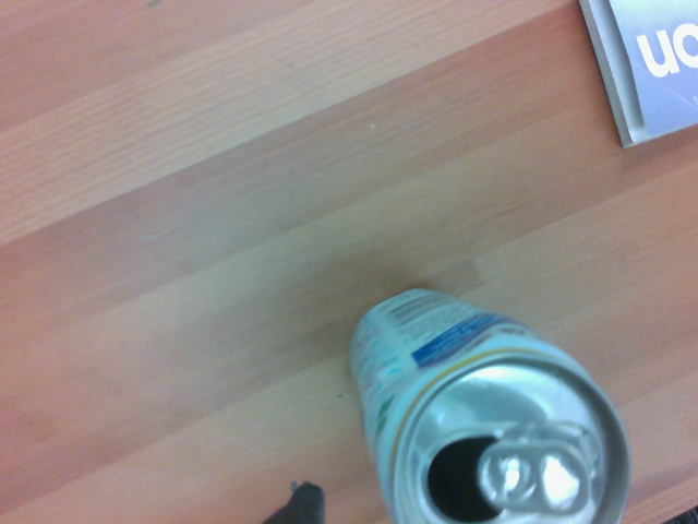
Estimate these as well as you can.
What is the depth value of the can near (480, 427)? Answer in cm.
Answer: Around 14.7 centimetres
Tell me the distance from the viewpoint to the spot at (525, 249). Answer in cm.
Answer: Around 29.5 centimetres
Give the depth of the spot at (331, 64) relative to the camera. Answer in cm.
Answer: Around 29.0 centimetres
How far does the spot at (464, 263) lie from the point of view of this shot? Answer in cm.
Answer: Around 29.3 centimetres
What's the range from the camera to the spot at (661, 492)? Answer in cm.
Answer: Around 29.8 centimetres
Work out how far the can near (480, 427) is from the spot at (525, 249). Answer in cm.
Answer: Around 16.1 centimetres
